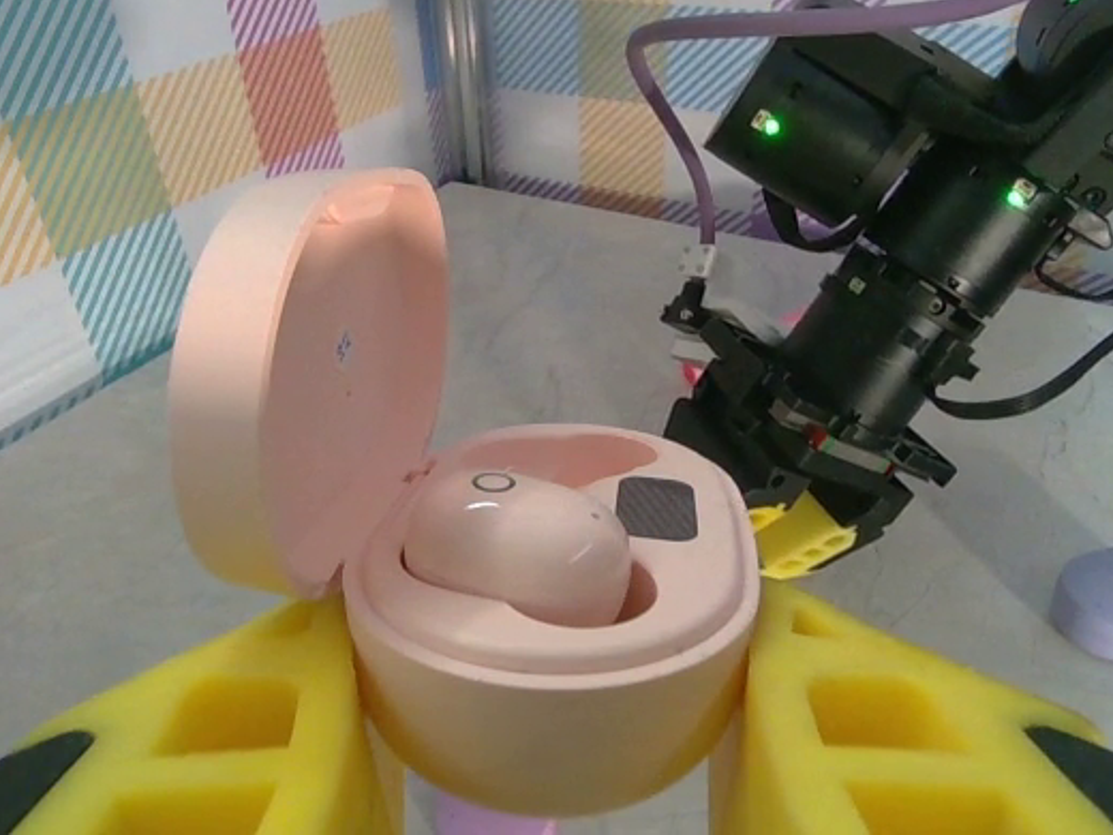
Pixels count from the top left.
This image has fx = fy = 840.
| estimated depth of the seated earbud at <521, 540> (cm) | 7 |
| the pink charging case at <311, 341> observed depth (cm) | 8 |
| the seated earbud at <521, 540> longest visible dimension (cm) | 2 |
